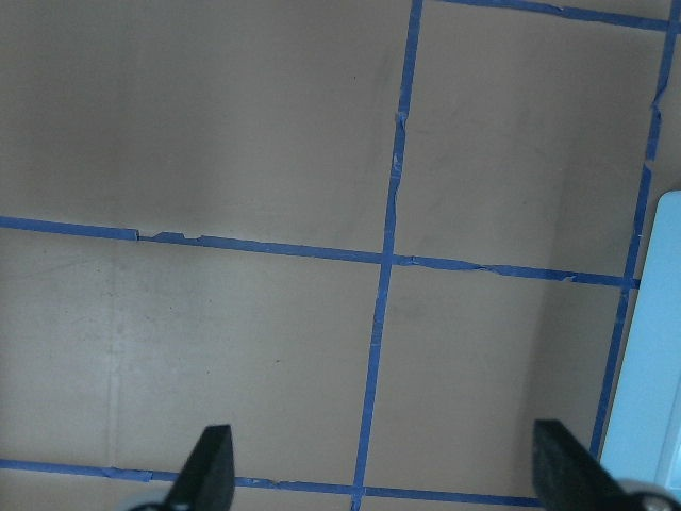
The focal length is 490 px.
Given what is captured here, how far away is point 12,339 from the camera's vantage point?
0.467 m

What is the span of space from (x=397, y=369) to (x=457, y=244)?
13.6cm

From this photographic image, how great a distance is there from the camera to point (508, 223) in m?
0.469

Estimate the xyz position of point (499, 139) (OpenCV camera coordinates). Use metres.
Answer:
(0.145, -0.107, 0.457)

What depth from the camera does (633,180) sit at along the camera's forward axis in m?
0.467

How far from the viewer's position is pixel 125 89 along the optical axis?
43.6 cm

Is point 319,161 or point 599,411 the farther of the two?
point 599,411

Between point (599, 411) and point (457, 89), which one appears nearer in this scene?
point (457, 89)

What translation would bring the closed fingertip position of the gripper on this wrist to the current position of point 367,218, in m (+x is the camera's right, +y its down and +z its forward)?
(0.012, -0.092, 0.303)

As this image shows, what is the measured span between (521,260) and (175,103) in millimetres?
352

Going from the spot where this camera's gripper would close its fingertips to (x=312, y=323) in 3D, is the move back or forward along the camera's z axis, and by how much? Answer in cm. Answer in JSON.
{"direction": "forward", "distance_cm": 31.7}

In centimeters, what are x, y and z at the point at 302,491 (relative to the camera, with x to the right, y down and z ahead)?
(-4.1, 24.0, 50.4)

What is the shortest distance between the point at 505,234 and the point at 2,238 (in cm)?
46.8

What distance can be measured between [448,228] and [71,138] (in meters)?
0.352

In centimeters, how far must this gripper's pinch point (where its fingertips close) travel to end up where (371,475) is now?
38.2

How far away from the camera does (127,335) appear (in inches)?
18.55

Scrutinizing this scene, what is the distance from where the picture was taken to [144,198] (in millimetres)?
452

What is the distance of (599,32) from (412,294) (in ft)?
0.959

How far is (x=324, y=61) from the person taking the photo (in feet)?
1.442

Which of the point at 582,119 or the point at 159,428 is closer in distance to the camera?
the point at 582,119

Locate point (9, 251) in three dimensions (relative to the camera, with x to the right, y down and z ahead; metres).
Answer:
(-0.307, -0.004, 0.454)

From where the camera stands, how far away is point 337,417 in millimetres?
493

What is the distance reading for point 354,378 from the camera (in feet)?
1.599

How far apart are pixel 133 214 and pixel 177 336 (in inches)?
4.80

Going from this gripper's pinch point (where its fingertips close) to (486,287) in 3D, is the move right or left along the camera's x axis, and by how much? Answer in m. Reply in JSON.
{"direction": "right", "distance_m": 0.127}
